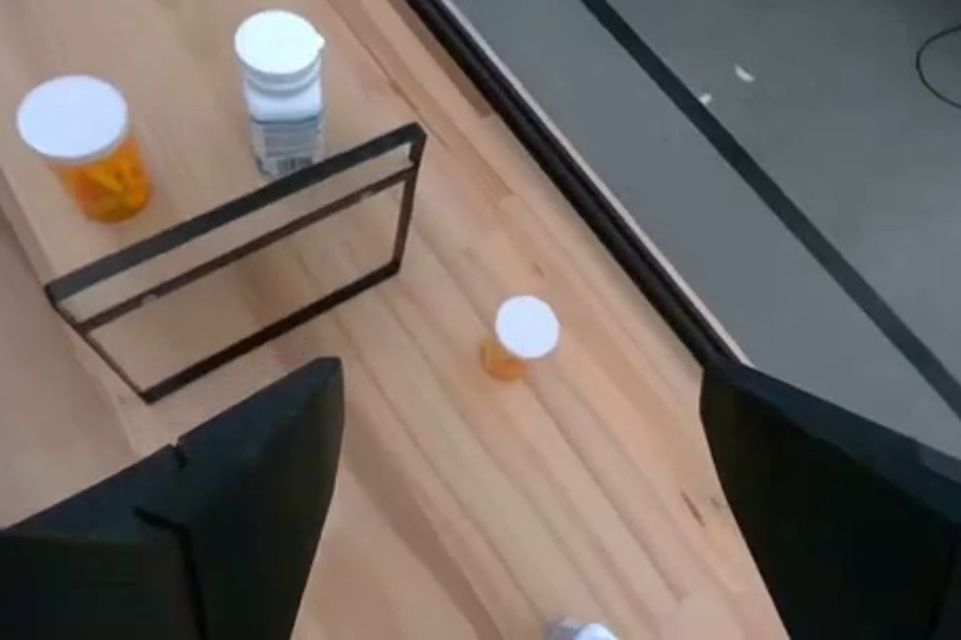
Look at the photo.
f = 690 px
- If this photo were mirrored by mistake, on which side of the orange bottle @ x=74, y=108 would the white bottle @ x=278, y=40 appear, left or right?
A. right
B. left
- B. left
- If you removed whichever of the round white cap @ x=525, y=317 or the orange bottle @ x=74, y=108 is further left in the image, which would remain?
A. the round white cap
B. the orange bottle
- A. the round white cap
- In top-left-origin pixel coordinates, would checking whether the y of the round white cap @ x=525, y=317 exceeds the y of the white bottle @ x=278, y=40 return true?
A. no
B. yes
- B. yes
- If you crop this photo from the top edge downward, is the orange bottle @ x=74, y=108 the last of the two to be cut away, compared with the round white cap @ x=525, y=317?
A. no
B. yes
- A. no
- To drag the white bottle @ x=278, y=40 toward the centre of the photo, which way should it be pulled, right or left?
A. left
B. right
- B. right
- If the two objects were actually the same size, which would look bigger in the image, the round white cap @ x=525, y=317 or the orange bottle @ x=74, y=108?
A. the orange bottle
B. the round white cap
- A. the orange bottle
